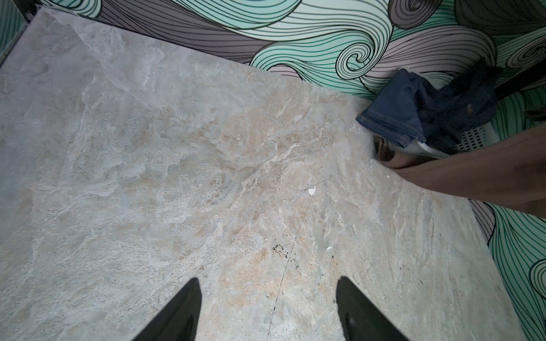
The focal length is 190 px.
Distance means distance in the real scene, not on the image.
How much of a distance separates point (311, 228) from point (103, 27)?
0.575 m

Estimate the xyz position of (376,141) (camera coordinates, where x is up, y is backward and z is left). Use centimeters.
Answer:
(9.2, -55.4, -31.3)

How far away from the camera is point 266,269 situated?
329 mm

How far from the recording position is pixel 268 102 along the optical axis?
1.544ft

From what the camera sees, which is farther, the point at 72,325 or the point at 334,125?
the point at 334,125

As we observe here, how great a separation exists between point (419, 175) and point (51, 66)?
0.787 meters

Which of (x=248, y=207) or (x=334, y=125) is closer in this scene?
(x=248, y=207)

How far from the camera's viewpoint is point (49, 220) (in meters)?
0.262

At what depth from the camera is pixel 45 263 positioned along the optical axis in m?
0.246

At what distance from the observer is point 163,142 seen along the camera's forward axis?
1.153 ft

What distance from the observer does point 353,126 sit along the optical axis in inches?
21.39

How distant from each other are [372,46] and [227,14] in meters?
0.369

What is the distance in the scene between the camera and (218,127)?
1.313 ft

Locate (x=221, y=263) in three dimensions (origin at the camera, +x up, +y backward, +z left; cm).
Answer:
(-13.4, -31.1, 7.7)

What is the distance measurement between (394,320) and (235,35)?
66.9cm

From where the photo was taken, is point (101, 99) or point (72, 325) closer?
point (72, 325)

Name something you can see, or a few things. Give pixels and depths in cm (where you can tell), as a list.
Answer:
- white basket [473,138]: 60.6 cm
- trousers [487,177]
- dark blue denim garment [407,109]: 45.8 cm

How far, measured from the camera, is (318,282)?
1.151 feet
